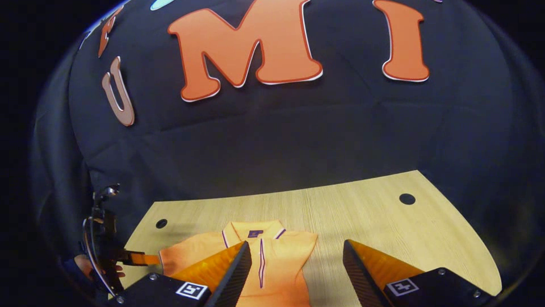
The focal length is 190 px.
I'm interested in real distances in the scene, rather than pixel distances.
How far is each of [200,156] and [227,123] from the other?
155 millimetres

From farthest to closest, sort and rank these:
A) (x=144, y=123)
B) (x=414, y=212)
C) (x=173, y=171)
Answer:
(x=173, y=171), (x=144, y=123), (x=414, y=212)

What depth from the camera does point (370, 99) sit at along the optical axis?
386 millimetres

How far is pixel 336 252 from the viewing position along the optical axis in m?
0.33

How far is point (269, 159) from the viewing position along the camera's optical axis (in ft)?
1.68

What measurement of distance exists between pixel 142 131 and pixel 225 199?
39.1 centimetres

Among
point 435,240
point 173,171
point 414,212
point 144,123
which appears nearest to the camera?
point 435,240

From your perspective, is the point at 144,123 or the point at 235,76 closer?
the point at 235,76

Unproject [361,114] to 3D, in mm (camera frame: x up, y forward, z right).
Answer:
(116, 413, 220)

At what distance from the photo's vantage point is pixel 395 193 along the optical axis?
0.45 meters

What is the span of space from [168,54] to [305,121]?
0.42 metres

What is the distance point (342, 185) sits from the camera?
55.2 centimetres

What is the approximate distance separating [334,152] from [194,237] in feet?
1.57

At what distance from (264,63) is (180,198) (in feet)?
2.01

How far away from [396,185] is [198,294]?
0.61 m

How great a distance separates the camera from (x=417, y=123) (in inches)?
15.87

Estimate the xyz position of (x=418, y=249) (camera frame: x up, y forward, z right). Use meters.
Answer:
(-0.235, 0.252, 0.318)

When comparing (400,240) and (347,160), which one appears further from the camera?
(347,160)

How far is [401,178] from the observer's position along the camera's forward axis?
0.51 meters

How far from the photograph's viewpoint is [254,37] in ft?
1.07

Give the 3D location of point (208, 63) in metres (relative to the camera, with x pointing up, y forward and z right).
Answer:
(0.239, 0.363, -0.154)

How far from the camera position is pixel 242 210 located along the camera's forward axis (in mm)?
528
